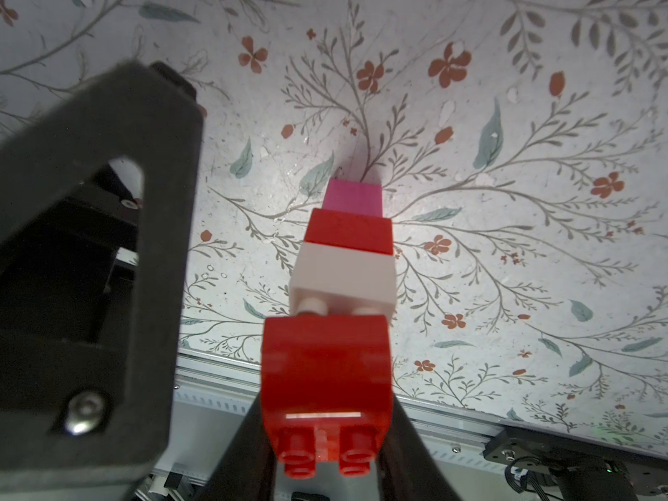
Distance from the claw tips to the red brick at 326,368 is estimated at 1.3 inches.
